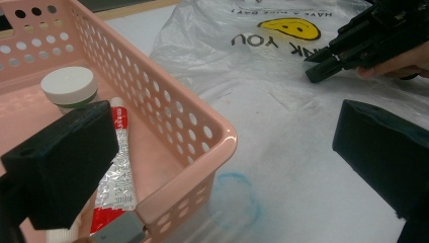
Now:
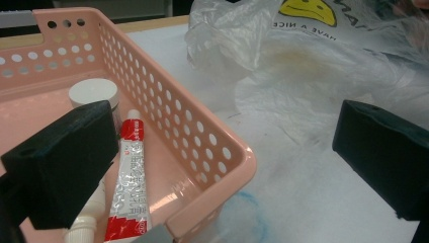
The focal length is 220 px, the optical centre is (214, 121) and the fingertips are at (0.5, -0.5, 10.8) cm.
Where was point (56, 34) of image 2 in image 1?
[26, 24]
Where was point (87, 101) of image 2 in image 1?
[61, 91]
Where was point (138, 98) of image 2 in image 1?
[120, 85]
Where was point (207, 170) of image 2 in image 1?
[193, 152]
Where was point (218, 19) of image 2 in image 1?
out of view
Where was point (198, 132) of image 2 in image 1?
[179, 112]
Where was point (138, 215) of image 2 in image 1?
[124, 204]
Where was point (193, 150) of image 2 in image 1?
[177, 133]
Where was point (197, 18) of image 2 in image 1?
out of view
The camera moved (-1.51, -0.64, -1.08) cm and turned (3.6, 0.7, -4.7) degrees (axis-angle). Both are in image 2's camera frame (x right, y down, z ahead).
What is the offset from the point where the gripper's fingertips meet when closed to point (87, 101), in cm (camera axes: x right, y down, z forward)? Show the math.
Same point in image 1: (61, 91)
Lens distortion: small
Without the rotation = (61, 91) rotated by (-3.6, -0.7, 4.7) degrees = (61, 92)
Disparity in x = 61 - 87 = -26 px
Pixels from centre = 61 - 214 = -153 px
Depth = (focal length * move right - pixels from centre * move ahead) / disparity = (220 * (-1.51) - (-153) * (-1.08)) / (-26) = (-332.2 - 165.24) / (-26) = -497.44 / (-26) = 19.1 cm
Right of the camera = (x - centre x) * depth / focal length = (87 - 214) * 19.1 / 220 = -11.0 cm
Down from the camera = (y - centre y) * depth / focal length = (101 - 121) * 19.1 / 220 = -1.7 cm
From the fingertips = (right, down, depth) - fingertips = (-11.0, -1.7, 19.1) - (0.5, -0.5, 10.8) = (-11.5, -1.2, 8.3) cm
Is that point where the fingertips would close? no
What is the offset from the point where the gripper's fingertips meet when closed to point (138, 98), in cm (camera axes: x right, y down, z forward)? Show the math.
Same point in image 1: (120, 85)
Lens distortion: small
Without the rotation = (120, 85) rotated by (-3.6, -0.7, 4.7) degrees = (120, 91)
Disparity in x = 120 - 138 = -18 px
Pixels from centre = 120 - 214 = -94 px
Depth = (focal length * move right - pixels from centre * move ahead) / disparity = (220 * (-1.51) - (-94) * (-1.08)) / (-18) = (-332.2 - 101.52) / (-18) = -433.72 / (-18) = 24.1 cm
Right of the camera = (x - centre x) * depth / focal length = (138 - 214) * 24.1 / 220 = -8.3 cm
Down from the camera = (y - centre y) * depth / focal length = (98 - 121) * 24.1 / 220 = -2.5 cm
From the fingertips = (right, down, depth) - fingertips = (-8.3, -2.5, 24.1) - (0.5, -0.5, 10.8) = (-8.8, -2.0, 13.3) cm
Is that point where the fingertips would close? no
